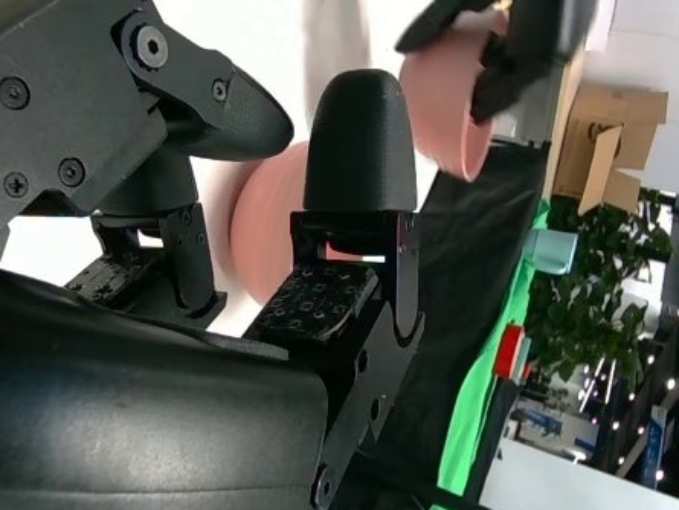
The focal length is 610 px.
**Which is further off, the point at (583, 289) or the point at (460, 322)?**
The point at (583, 289).

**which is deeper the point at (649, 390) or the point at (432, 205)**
The point at (649, 390).

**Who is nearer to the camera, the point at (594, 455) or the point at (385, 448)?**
The point at (385, 448).

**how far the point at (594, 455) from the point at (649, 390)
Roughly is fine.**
83 cm.

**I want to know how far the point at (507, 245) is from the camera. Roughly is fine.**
109 cm.

